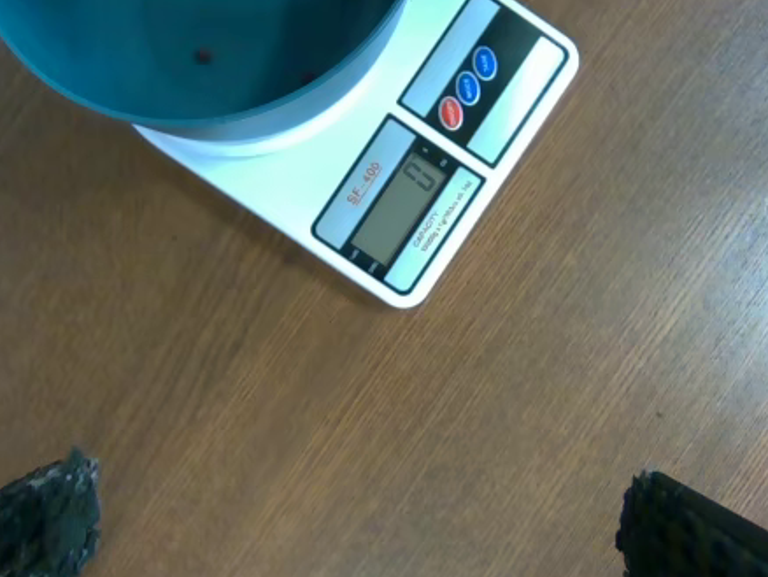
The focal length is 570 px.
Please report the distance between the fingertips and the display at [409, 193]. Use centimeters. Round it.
~19 centimeters.
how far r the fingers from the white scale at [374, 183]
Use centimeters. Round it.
~19 centimeters.
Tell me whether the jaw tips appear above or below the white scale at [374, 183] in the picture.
Below.
